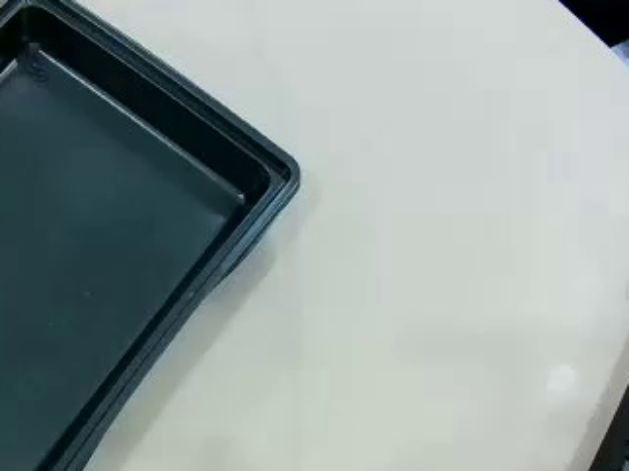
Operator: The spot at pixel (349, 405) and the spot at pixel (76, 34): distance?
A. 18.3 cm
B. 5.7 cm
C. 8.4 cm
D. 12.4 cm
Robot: A
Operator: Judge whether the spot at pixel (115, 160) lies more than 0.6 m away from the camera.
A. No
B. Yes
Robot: A
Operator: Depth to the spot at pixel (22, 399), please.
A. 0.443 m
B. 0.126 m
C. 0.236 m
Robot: C
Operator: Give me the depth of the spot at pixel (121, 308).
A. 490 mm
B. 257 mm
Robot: B
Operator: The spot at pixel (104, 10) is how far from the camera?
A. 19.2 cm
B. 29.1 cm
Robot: B
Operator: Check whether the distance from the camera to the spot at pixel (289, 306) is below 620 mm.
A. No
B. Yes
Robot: B
